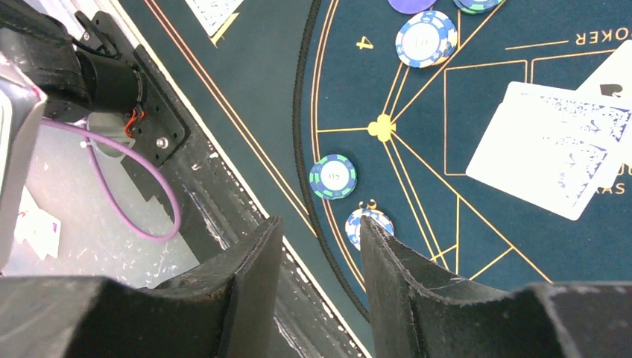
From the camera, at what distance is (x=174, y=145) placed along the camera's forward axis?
381 mm

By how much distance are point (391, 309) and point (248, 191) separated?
29.9 centimetres

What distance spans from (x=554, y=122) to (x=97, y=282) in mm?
296

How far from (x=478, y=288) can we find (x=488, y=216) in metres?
0.226

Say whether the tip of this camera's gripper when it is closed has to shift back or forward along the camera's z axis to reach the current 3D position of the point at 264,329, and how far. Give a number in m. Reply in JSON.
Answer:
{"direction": "back", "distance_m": 0.046}

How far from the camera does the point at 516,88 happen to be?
0.822 ft

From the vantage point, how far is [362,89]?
296mm

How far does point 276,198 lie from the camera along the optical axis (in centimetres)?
34.8

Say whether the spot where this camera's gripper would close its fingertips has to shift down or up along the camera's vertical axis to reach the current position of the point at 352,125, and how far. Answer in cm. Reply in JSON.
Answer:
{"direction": "up", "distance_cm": 8.0}

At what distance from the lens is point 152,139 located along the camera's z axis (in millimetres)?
391

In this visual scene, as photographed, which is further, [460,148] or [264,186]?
[264,186]

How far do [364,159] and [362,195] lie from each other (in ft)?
0.110

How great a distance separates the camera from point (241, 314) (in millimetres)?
71

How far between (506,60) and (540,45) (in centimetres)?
2.4

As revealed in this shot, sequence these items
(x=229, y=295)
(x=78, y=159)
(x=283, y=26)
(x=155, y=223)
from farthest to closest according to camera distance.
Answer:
1. (x=78, y=159)
2. (x=155, y=223)
3. (x=283, y=26)
4. (x=229, y=295)

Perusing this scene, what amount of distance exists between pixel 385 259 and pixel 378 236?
0.021 metres

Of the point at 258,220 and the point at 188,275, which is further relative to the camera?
the point at 258,220

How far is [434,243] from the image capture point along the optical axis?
11.43 inches

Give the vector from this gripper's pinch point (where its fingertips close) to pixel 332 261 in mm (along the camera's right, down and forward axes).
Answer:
(13, 53, 182)

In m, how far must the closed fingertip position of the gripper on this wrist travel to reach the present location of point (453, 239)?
0.181

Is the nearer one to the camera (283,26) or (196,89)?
(283,26)

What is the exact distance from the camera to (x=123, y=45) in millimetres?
389

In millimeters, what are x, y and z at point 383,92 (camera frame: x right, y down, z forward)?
(55, -81, 289)

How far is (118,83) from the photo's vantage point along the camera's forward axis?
1.162ft

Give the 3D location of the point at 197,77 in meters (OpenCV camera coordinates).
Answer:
(-0.141, -0.120, 0.366)

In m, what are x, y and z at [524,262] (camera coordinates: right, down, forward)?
(0.167, 0.065, 0.265)

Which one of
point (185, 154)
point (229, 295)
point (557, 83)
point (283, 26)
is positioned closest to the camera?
point (229, 295)
